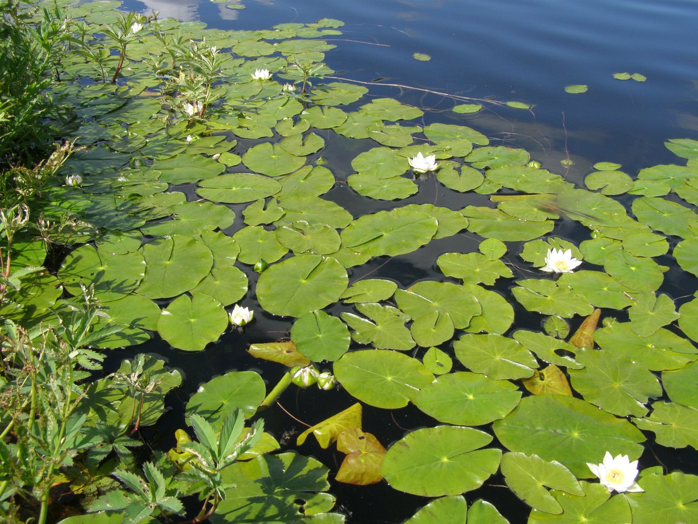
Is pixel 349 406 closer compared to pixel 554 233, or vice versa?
pixel 349 406

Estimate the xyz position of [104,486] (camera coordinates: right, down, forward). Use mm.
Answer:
(-913, 839, 1773)

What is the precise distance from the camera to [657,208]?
328cm

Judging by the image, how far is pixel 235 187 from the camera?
339cm

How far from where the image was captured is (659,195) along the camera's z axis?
3.41 meters

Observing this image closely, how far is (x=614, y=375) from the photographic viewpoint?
2.22 meters

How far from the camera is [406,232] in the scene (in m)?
3.01

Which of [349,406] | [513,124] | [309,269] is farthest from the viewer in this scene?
[513,124]

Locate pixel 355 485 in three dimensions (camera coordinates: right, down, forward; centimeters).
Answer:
(2, 86, 183)

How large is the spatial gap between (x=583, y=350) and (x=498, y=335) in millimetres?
413

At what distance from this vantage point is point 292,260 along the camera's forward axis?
2.77 meters

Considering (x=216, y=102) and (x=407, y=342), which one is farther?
(x=216, y=102)

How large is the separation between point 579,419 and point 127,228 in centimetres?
273

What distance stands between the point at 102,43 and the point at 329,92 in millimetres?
3060

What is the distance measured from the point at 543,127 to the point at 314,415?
3515mm

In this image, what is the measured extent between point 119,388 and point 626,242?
297 centimetres

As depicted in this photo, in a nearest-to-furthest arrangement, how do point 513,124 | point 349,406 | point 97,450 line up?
point 97,450, point 349,406, point 513,124

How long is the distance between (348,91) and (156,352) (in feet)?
11.2

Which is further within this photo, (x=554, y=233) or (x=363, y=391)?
(x=554, y=233)

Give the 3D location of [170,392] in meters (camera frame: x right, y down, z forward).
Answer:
(-0.81, 0.59, 2.14)

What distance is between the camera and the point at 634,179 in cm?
363

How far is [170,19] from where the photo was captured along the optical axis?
6512 millimetres

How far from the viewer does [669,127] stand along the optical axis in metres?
4.39
